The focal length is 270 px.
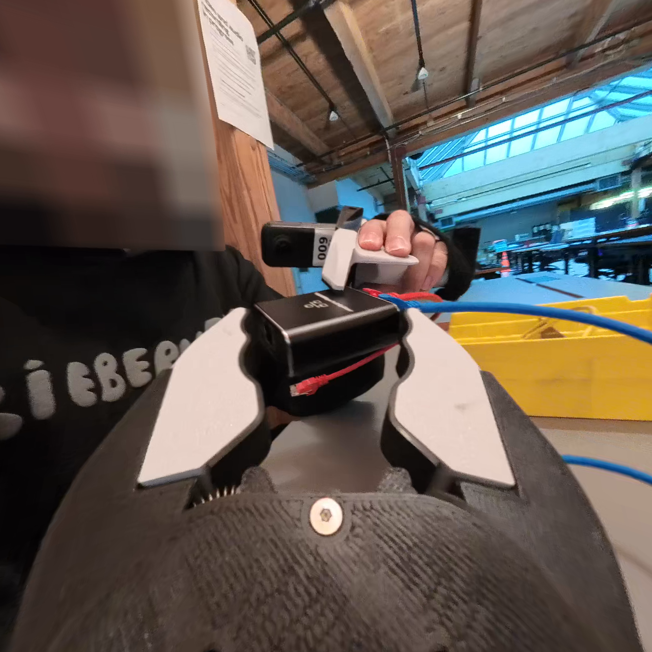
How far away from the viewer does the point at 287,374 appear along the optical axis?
0.113m

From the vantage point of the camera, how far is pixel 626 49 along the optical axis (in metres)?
3.475

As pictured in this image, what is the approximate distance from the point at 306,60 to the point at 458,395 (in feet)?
14.224

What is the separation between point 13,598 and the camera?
20.6cm

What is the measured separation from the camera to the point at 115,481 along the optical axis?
5.9cm

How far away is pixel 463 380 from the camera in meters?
0.085

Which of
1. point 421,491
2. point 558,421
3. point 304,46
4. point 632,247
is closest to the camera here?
point 421,491

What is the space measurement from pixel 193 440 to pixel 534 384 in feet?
1.249

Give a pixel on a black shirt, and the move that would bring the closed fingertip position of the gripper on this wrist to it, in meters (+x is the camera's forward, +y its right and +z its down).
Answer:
[88, 384], offset (0.149, -0.255, 0.071)

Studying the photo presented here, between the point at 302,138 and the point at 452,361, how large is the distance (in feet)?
16.980

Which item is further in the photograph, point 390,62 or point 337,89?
point 337,89

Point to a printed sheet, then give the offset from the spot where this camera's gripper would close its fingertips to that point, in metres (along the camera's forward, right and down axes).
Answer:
[235, 67], offset (0.774, -0.303, -0.861)

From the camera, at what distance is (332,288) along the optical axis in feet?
0.513

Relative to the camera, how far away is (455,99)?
389.0 cm

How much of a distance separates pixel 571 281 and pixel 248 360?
1.464 meters

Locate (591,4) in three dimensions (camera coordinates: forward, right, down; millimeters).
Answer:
(3064, 2968, -3600)

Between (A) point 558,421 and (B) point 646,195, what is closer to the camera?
(A) point 558,421

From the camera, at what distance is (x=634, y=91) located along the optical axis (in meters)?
4.116

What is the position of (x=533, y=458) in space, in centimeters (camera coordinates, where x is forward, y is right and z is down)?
(6.4, 4.8, 3.1)
